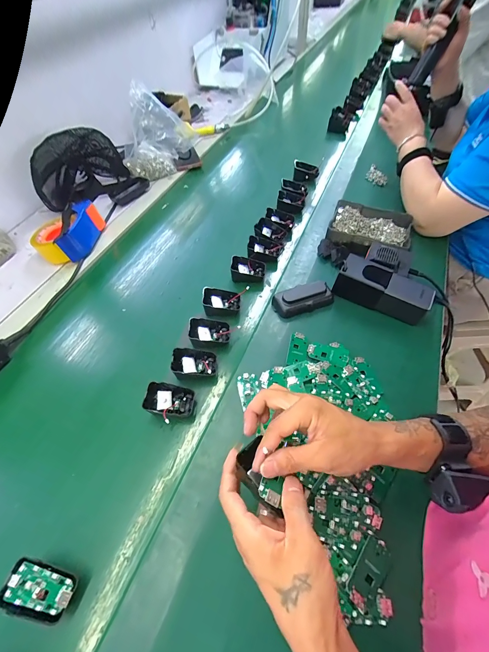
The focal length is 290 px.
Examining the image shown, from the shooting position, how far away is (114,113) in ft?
3.437

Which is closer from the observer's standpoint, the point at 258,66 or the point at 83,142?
the point at 83,142

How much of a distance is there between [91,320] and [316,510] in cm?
48.1

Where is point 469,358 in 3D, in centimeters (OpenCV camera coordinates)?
(90.9, 13.1, 118.4)

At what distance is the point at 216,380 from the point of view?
18.83 inches

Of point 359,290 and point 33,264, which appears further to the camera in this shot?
point 33,264

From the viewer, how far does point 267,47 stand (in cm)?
108.2

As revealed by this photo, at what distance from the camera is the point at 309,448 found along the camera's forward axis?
276 mm

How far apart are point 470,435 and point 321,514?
185 mm

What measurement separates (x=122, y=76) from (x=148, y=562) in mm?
1368

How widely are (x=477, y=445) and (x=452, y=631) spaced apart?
0.162 meters

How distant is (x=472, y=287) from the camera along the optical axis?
712 millimetres

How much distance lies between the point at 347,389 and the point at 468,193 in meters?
0.469

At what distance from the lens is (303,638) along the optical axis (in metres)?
0.204

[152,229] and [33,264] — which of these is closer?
[33,264]

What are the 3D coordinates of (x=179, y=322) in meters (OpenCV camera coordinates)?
(-0.122, -0.007, 0.548)

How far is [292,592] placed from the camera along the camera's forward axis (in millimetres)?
214

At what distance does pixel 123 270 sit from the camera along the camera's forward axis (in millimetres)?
634

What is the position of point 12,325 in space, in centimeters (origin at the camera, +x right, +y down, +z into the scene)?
(-43.1, 0.0, 54.6)

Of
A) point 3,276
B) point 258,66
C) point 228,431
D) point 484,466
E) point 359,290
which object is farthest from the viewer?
point 258,66

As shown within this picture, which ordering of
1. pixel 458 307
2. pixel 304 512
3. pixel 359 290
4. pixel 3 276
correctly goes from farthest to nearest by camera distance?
pixel 458 307 → pixel 3 276 → pixel 359 290 → pixel 304 512

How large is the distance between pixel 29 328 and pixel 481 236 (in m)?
0.949

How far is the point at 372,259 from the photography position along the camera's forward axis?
536 millimetres
